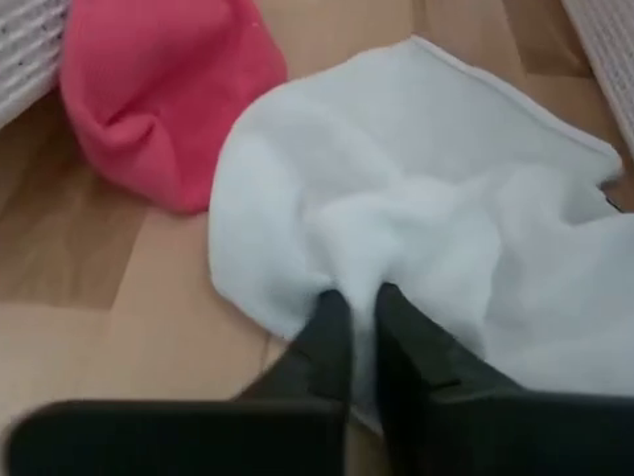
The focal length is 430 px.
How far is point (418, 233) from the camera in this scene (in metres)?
0.116

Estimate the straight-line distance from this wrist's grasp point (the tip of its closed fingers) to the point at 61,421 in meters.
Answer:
0.081

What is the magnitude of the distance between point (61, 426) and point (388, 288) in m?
0.080

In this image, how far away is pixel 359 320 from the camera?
0.096 m

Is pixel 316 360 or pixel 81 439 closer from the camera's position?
pixel 81 439

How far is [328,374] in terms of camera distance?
66 millimetres

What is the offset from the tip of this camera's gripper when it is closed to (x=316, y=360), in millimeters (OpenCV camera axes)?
(-9, 1, -40)

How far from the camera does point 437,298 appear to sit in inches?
4.31

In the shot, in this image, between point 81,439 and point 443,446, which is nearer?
point 81,439

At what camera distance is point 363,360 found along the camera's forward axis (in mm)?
92

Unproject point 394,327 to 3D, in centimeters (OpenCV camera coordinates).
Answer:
(1.5, 1.8, 8.5)

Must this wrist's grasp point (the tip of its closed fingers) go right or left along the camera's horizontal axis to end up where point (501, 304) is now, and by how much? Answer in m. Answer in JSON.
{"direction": "right", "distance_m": 0.039}

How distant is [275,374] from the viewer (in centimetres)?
6.5

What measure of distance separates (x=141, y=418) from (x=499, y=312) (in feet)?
0.322

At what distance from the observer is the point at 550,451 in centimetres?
3.7

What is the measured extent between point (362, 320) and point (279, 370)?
0.034 m

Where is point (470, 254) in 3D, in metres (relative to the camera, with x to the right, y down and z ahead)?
(0.042, 0.005, 0.117)

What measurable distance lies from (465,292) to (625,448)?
0.256ft

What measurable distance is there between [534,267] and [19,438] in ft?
0.389

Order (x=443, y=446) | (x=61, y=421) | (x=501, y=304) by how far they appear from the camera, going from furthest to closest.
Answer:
(x=501, y=304) → (x=443, y=446) → (x=61, y=421)

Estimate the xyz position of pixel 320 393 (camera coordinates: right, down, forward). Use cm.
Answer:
(0.0, 2.2, 6.0)

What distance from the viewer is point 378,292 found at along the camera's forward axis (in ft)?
0.341

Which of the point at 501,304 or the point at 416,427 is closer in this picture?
the point at 416,427

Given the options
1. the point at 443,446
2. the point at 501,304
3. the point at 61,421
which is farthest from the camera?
the point at 501,304

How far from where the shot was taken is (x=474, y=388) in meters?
0.061
